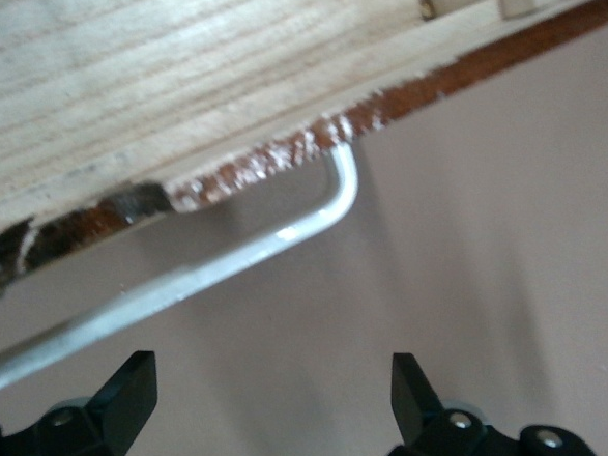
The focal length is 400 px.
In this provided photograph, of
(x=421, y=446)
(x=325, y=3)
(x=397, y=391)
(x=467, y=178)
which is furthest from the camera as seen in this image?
(x=467, y=178)

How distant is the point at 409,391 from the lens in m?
0.13

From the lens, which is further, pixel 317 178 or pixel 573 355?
pixel 573 355

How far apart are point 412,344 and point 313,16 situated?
0.908ft

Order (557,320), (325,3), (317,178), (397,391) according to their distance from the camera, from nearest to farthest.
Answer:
(397,391)
(325,3)
(317,178)
(557,320)

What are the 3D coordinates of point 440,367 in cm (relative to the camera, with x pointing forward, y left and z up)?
(36.0, -12.2, -12.5)

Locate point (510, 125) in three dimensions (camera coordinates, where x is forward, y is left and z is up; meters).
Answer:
(0.337, -0.173, 0.086)

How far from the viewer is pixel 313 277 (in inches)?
12.16

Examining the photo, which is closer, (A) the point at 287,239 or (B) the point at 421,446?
(B) the point at 421,446

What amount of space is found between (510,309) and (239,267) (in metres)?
0.32

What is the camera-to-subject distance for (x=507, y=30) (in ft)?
0.40

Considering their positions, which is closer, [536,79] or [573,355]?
[536,79]

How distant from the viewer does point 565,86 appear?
346 mm

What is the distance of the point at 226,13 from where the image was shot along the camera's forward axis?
15.8 centimetres

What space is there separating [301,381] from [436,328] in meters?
0.13

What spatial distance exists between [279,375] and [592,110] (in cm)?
35.8

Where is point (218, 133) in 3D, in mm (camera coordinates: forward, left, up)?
(123, 26, 29)

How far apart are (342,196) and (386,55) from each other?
0.169 ft

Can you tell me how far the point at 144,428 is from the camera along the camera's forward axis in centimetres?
29.2

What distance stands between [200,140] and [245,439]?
0.906ft

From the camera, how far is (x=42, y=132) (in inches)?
5.91

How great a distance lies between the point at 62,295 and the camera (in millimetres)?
260

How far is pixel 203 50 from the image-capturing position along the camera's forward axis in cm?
15.8
